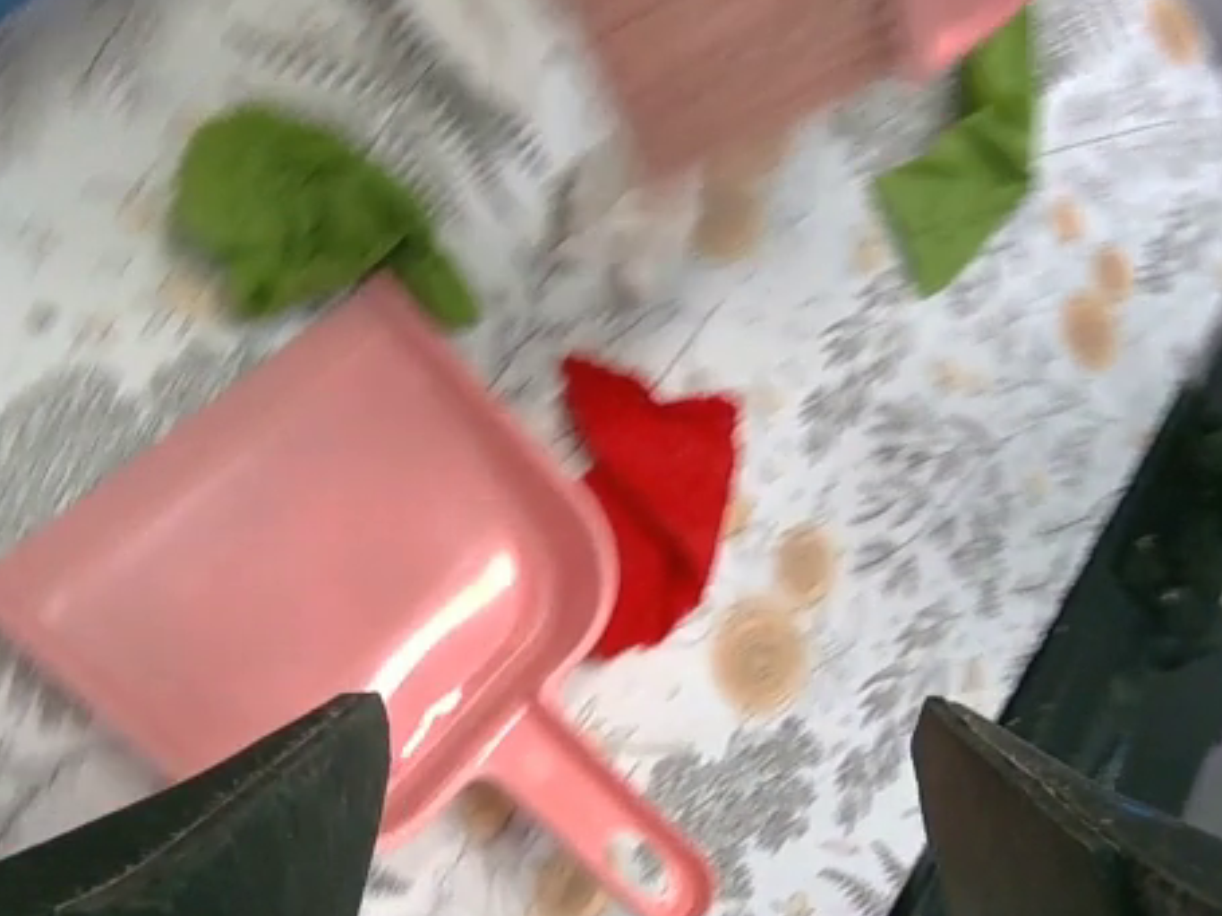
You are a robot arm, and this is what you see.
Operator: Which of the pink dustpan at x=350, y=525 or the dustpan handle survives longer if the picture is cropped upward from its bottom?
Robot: the pink dustpan
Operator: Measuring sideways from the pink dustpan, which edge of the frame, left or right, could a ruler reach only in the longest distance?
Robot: right
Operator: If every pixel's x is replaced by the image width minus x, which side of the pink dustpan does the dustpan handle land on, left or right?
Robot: left
